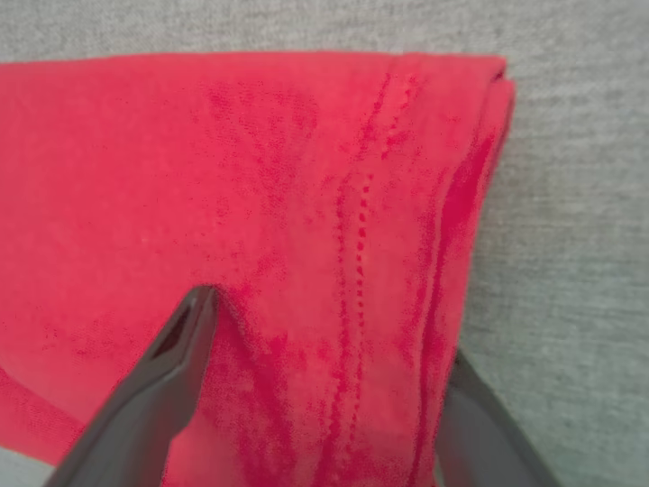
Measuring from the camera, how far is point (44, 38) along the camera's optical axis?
0.14 metres

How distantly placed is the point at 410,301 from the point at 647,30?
0.06 m

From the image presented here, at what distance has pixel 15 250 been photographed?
0.445ft

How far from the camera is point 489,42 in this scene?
89 mm

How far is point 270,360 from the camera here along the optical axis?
0.10 m

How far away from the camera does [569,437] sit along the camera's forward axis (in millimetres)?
88

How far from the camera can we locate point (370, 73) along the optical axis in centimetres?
9.0

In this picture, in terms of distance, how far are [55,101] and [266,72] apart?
0.230 ft

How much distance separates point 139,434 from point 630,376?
0.09 metres

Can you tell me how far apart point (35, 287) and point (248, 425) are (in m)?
0.09

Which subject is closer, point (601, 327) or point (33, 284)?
point (601, 327)

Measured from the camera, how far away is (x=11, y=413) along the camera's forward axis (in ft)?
0.50

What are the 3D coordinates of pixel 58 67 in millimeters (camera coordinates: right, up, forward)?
(-79, 52, 125)

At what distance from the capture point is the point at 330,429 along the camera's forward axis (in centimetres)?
9.9

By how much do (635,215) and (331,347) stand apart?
6.2 cm

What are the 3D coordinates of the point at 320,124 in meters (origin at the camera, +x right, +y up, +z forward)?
(-0.001, 0.025, 0.094)

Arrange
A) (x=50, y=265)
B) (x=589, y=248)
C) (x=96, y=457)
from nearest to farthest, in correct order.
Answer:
(x=96, y=457) → (x=589, y=248) → (x=50, y=265)

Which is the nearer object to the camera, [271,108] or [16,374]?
[271,108]

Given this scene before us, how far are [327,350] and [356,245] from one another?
0.02m

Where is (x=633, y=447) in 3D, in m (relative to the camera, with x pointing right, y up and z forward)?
(0.057, -0.038, 0.084)

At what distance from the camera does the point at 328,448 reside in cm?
9.9

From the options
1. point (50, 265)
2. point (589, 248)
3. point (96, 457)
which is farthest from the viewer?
point (50, 265)
